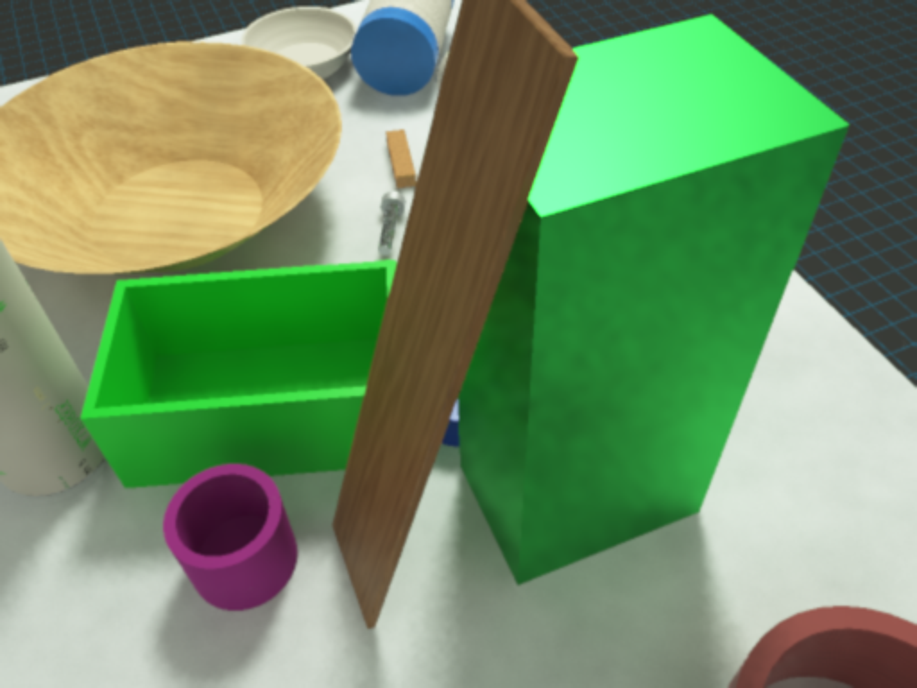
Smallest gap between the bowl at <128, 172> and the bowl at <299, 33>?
4 cm
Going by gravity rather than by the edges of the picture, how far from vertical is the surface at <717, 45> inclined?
90 deg
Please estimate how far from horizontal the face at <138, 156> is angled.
43 deg
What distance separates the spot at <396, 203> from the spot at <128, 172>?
18 cm
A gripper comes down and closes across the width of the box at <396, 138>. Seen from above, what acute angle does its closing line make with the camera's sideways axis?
9 deg
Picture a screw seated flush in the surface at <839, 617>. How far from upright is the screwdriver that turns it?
0 deg
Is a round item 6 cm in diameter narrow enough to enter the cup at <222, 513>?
no
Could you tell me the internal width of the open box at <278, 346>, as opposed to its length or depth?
7 cm
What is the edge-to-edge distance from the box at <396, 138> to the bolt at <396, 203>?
2 cm
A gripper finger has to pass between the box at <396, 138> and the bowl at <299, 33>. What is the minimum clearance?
8 cm
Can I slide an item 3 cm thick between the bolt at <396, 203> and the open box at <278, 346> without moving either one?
yes
